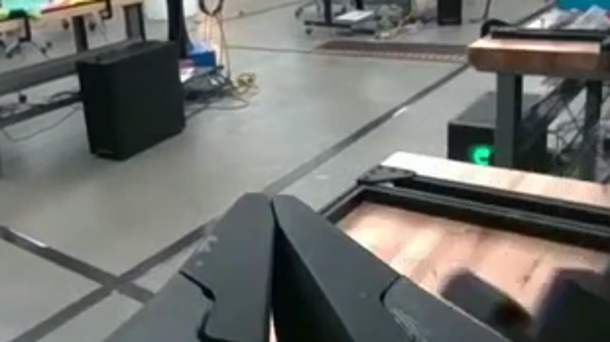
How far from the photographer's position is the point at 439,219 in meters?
0.817

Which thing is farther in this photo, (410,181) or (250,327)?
(410,181)

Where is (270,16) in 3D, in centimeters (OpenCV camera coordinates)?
(-35.1, -153.6, 624.5)

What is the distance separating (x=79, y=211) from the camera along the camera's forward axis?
2952 millimetres

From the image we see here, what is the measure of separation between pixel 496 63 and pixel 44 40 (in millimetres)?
3843

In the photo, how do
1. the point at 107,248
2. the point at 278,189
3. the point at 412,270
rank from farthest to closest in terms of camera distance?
the point at 278,189, the point at 107,248, the point at 412,270

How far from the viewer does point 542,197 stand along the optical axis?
821 mm

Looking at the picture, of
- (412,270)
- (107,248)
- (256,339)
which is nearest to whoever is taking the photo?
(256,339)

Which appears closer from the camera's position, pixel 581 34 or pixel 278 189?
pixel 581 34

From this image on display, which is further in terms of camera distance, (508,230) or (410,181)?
(410,181)

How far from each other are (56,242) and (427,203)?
7.284 ft

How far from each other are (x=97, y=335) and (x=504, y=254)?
5.481ft

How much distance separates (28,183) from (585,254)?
310.6 centimetres

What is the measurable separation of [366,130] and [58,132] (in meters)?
1.984

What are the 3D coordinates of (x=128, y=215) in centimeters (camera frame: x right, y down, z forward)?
(-81.6, 20.4, 289.2)

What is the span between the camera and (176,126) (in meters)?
3.857

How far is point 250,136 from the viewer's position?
12.363 ft

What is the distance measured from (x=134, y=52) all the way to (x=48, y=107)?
654 mm

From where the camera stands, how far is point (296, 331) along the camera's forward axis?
0.282ft

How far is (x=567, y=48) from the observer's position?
1.680 metres

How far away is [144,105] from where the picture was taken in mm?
3594

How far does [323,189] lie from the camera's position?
3041mm

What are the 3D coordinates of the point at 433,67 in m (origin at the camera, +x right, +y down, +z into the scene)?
(0.950, -0.785, 4.904)
